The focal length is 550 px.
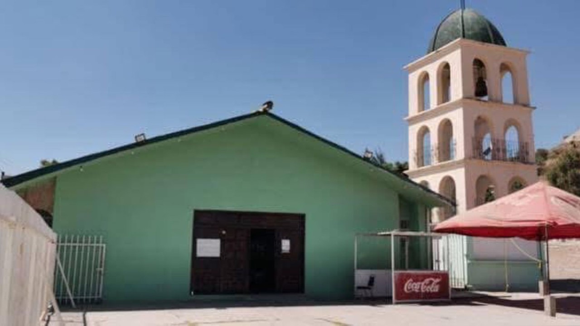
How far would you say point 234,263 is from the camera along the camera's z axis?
54.9 ft

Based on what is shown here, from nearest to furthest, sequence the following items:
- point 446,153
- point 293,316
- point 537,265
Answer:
1. point 293,316
2. point 537,265
3. point 446,153

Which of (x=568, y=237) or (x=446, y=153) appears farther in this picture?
(x=446, y=153)

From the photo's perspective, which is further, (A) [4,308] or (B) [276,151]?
(B) [276,151]

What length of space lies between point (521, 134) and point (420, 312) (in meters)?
16.4

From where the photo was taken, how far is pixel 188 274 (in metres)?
16.0

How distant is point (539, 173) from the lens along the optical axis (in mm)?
42844

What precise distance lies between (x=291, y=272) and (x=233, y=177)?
11.7ft

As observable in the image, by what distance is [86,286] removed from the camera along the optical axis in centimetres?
1486

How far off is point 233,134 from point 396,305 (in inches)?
278

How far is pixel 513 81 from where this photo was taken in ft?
90.0

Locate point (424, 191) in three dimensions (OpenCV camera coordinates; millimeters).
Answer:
(4398, 924, 17922)

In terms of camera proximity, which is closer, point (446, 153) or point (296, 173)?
point (296, 173)

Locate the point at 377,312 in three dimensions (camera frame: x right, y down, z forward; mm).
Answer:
(2173, 3701, 13617)

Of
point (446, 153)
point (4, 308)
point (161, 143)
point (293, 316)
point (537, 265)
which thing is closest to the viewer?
point (4, 308)

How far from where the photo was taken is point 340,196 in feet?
60.1

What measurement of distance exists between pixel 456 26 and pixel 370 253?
14.2 metres

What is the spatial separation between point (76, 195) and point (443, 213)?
57.3 ft

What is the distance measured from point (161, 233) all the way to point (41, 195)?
3419mm

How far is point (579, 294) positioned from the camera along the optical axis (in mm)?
18750

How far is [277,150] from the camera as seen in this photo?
17766mm

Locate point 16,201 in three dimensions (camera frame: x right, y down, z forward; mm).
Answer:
(-2183, 309, 4379)

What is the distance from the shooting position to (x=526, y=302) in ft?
54.0
